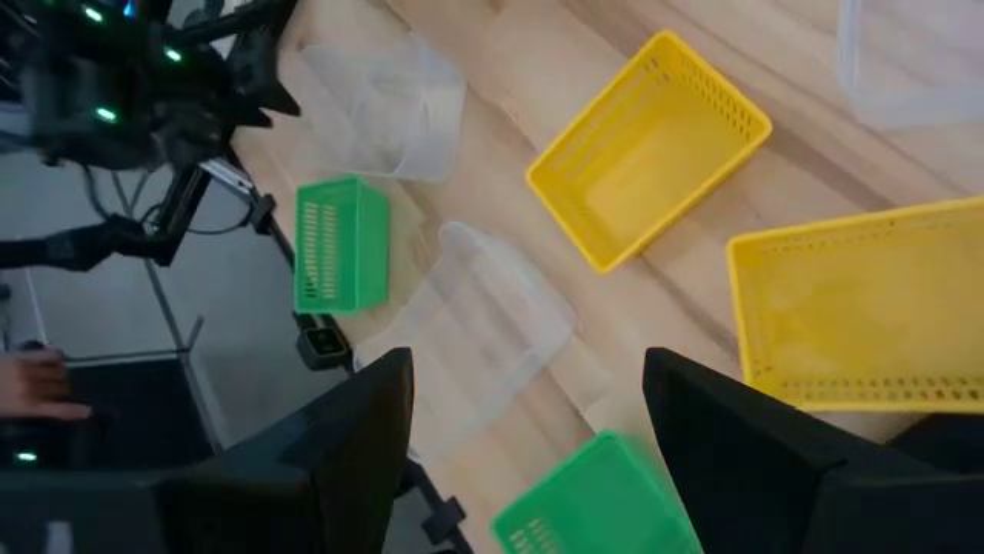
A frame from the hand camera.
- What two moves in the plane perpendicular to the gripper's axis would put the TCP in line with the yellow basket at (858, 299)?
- Right: 23.9 centimeters; down: 7.2 centimeters.
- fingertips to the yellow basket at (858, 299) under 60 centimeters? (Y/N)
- Y.
